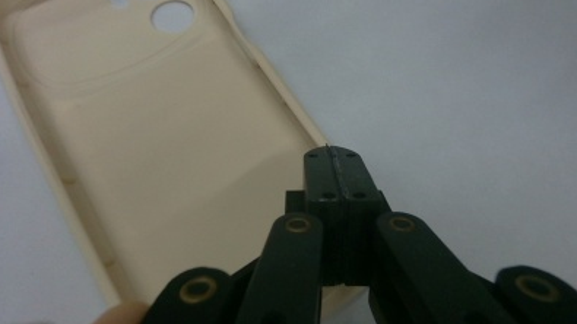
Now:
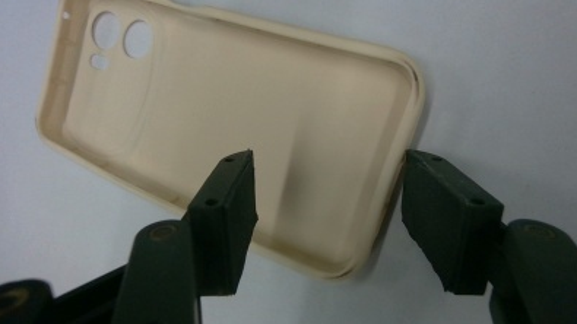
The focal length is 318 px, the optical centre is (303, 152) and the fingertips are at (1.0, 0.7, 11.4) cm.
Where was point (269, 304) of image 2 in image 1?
out of view
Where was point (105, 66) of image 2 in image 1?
[120, 7]
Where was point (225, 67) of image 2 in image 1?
[232, 103]
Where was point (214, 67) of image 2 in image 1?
[221, 95]
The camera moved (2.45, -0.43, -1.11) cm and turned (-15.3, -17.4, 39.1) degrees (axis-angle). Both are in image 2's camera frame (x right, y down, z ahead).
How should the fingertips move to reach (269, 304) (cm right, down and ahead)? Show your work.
Same point in image 1: out of view, so can't triangulate
Depth ≈ 13.3 cm
Right of the camera = (x - centre x) * depth / focal length = (269 - 303) * 13.3 / 318 = -1.4 cm
Down from the camera = (y - centre y) * depth / focal length = (304 - 152) * 13.3 / 318 = 6.4 cm
From the fingertips = (right, down, depth) - fingertips = (-1.4, 6.4, 13.3) - (1.0, 0.7, 11.4) = (-2.4, 5.7, 1.9) cm
Would the fingertips close on that exact spot? no
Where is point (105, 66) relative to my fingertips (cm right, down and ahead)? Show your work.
Same point in image 1: (120, 7)
Lens distortion: small
With the camera's turn undone = (120, 7) rotated by (15.3, 17.4, -39.1) degrees = (144, 48)
Parallax in x = 144 - 105 = 39 px
Pixels from centre = 144 - 303 = -159 px
Depth = (focal length * move right - pixels from centre * move ahead) / parallax = (318 * 2.45 - (-159) * (-1.11)) / 39 = (779.1 - 176.49) / 39 = 602.61 / 39 = 15.5 cm
Right of the camera = (x - centre x) * depth / focal length = (105 - 303) * 15.5 / 318 = -9.7 cm
Down from the camera = (y - centre y) * depth / focal length = (66 - 152) * 15.5 / 318 = -4.2 cm
From the fingertips = (right, down, depth) - fingertips = (-9.7, -4.2, 15.5) - (1.0, 0.7, 11.4) = (-10.7, -4.9, 4.1) cm
Would the fingertips close on that exact spot? no
